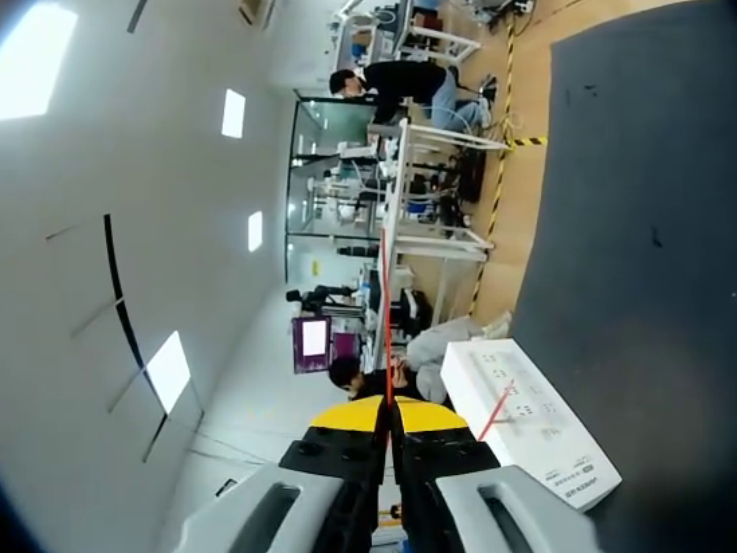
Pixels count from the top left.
(1) Depth-wise, point (410, 240) or point (243, 360): which comes first?
Solution: point (410, 240)
(2) Give me the depth of point (258, 258).
Solution: ~489 cm
(3) How far apart are point (232, 114) and point (243, 360) in real space, point to point?
Solution: ~337 cm
(4) What's the camera depth reading for point (152, 357)?
Solution: ~185 cm
